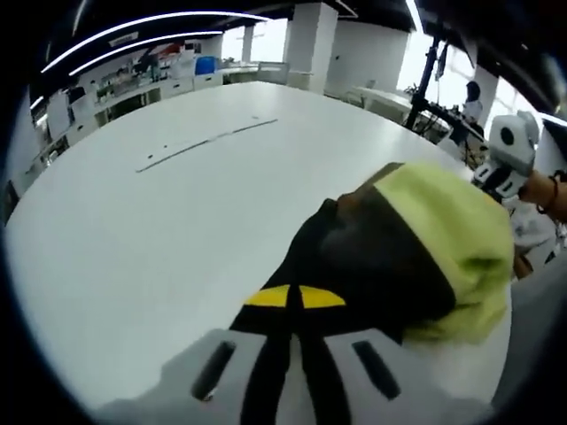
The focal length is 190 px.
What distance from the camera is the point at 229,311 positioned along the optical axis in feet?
0.360

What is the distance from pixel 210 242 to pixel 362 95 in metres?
2.312

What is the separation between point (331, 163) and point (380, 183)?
0.143 metres

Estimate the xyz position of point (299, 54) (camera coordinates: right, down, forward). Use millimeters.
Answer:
(165, -3539, 3232)

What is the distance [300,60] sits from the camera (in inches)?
129.98

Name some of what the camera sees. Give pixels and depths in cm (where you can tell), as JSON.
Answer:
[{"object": "dark panel", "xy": [372, 266], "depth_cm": 9.7}, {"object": "white table", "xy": [133, 257]}, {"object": "garment", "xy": [461, 239]}]

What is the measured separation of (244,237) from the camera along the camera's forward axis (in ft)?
0.513

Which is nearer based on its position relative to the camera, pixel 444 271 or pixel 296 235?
pixel 444 271

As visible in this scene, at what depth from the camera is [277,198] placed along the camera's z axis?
19.6cm

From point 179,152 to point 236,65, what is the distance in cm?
530.0

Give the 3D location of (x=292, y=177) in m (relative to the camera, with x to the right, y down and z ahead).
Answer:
(0.001, -0.037, 0.227)

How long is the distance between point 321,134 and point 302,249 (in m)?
0.281

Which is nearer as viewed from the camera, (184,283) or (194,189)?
(184,283)

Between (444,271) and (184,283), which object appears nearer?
(444,271)

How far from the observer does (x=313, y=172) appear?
0.790ft

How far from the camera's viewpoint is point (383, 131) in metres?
0.448

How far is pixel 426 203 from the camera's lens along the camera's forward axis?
100 mm

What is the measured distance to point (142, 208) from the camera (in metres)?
0.160
